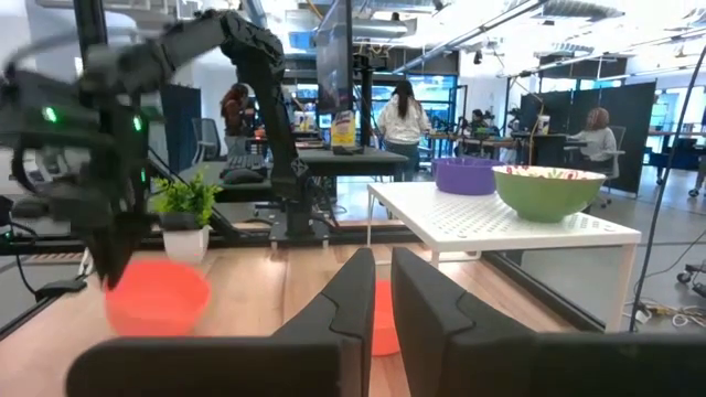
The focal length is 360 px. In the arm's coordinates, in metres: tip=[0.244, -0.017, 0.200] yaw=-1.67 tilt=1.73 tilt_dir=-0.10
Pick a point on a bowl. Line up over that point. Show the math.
Bowl: at (547, 192)
Where the gripper would land: below the picture
Offset right in the picture ≈ 0.195 m
Offset up in the picture ≈ 0.260 m
Picture right, in the arm's axes = (cos(yaw), sin(yaw)) = (cos(-1.67), sin(-1.67)) = (-0.099, -0.995)
Picture up, in the arm's axes = (-sin(yaw), cos(yaw)) = (0.995, -0.099)
Move = offset right · picture right + offset up · picture up = 0.195 · (-0.099, -0.995) + 0.260 · (0.995, -0.099) = (0.239, -0.220) m
New position = tip + move = (0.244, -0.017) + (0.239, -0.220) = (0.483, -0.237) m
Distance to move = √(0.239² + (-0.220)²) = 0.325 m
Lined up to begin with (within 0.02 m)? 0.325 ≥ 0.02, so no
